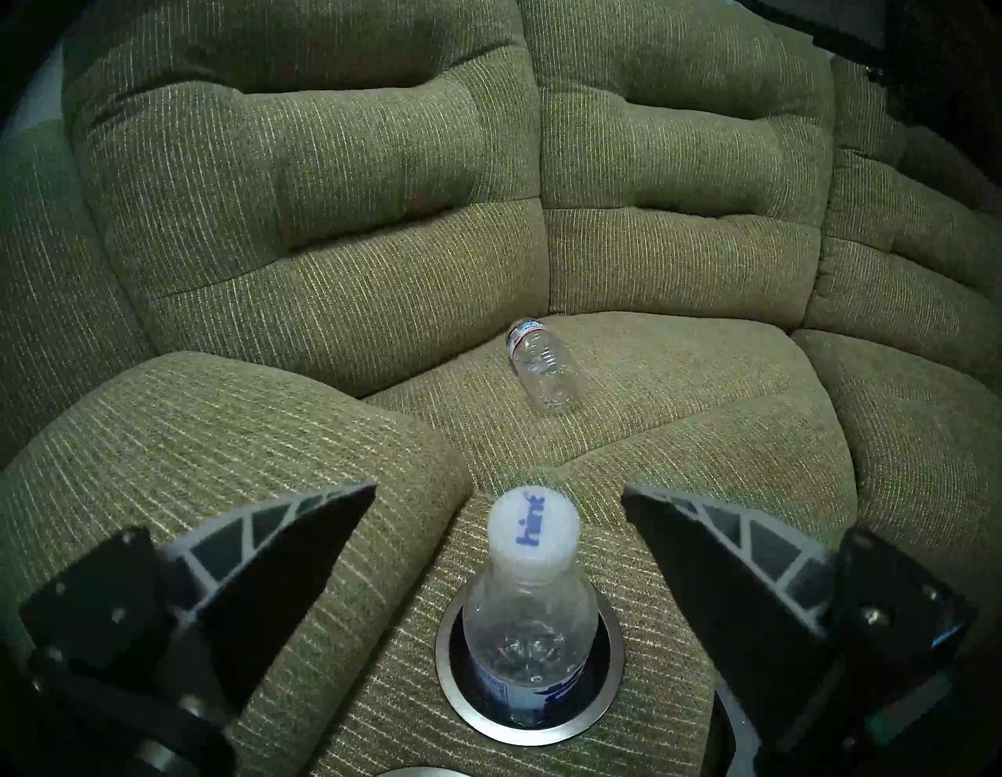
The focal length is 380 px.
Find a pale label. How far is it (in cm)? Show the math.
Location: (526, 329)
Opposite edges: (507, 347), (537, 321)
Size in the image = √((537 − 507)² + (347 − 321)²) = 40 px
Physical size ≈ 5.4 cm
Depth = focal length × physical size / size in the image = 380 × 5.4 / 40 = 51.3 cm
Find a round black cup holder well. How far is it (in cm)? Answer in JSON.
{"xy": [528, 730], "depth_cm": 17.0}
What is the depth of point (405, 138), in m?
0.47
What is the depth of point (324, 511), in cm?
8.8
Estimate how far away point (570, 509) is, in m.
0.14
